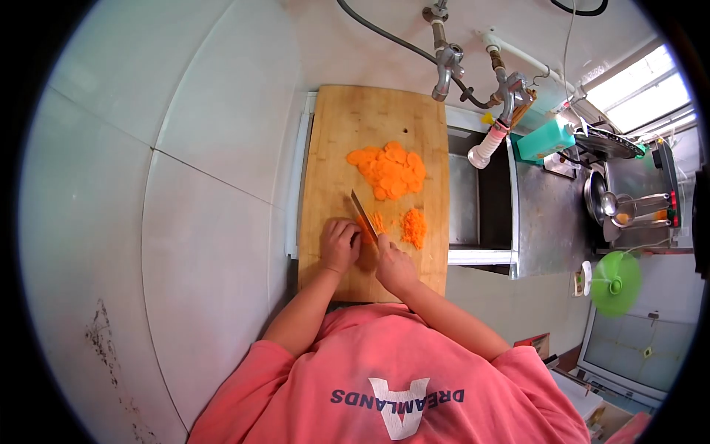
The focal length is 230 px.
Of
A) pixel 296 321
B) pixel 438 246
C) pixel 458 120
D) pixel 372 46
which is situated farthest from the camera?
pixel 458 120

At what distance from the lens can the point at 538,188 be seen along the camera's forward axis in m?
0.608

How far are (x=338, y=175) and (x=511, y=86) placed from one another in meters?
0.421

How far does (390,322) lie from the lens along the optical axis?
0.355 meters

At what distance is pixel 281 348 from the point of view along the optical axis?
28.3 centimetres

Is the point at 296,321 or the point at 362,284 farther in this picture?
the point at 362,284

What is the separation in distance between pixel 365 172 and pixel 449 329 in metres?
0.381

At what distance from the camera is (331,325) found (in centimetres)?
41.5

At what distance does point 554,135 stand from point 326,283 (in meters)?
0.705

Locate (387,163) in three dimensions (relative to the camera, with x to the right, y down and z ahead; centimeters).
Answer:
(4.8, -13.3, 50.3)

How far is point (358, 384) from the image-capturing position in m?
0.201

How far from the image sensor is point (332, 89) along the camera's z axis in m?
0.544

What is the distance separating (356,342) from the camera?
0.295 meters

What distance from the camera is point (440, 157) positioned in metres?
0.559

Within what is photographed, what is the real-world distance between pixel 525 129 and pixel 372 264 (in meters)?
0.722

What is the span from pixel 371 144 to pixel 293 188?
8.84 inches

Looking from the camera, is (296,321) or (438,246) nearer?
(296,321)

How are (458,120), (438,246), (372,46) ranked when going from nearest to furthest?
1. (372,46)
2. (438,246)
3. (458,120)

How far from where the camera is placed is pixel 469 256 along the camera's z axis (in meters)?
0.571

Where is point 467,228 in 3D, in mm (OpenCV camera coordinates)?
(372, 24, 775)

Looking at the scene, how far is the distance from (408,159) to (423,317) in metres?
0.361

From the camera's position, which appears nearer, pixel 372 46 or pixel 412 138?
pixel 372 46

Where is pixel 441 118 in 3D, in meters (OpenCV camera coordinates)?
(0.212, -0.289, 0.565)
